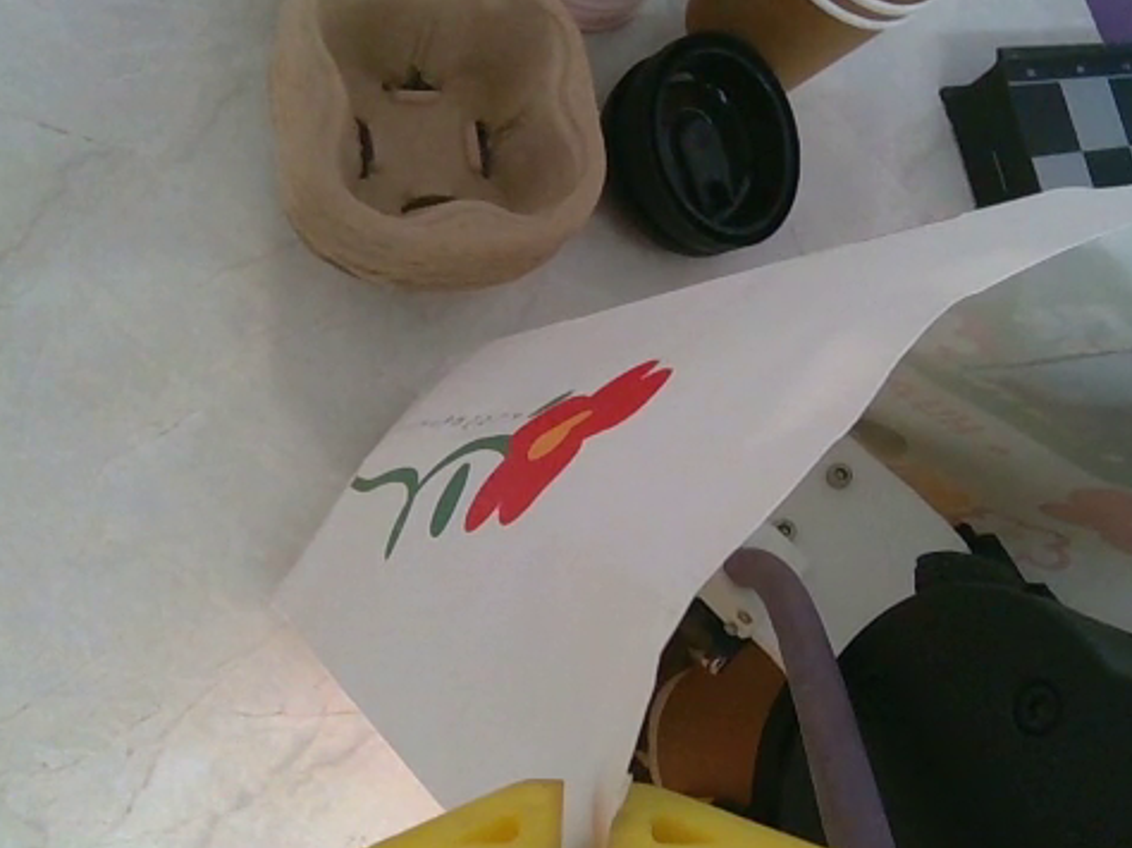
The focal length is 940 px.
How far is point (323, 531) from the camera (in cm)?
33.3
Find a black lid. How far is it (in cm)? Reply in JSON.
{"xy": [698, 125], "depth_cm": 41.2}
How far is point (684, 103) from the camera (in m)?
0.405
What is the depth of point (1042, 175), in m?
0.480
